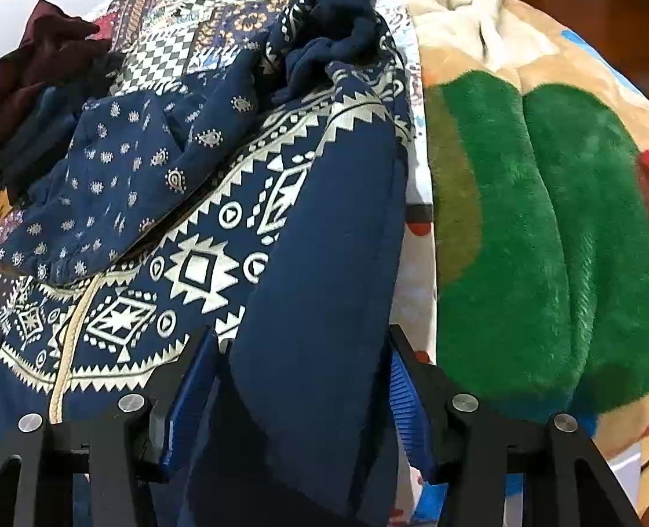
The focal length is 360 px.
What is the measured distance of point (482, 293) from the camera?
11.2 centimetres

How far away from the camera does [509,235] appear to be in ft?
0.378

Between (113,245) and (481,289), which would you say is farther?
(113,245)

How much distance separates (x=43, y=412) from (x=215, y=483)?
0.129 meters

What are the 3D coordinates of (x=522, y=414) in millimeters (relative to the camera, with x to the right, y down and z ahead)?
(67, 50, 98)

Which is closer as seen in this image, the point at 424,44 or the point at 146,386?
the point at 146,386

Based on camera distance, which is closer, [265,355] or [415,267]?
[265,355]

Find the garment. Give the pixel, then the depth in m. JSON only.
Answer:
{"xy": [305, 222], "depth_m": 0.111}

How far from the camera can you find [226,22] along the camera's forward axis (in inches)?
14.21

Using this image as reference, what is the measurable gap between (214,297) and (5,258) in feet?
0.570

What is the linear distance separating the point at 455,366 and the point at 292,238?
0.221ft

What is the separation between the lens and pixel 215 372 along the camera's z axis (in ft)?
0.333

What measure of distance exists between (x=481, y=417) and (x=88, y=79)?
544mm

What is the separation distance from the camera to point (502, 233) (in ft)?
0.380

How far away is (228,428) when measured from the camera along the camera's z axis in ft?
0.291

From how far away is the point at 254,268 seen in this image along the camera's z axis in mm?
131

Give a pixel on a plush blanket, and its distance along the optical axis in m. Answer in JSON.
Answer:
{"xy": [566, 222], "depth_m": 0.119}

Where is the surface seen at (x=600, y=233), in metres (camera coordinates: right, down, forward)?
(0.111, -0.010, 0.111)

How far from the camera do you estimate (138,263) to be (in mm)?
155
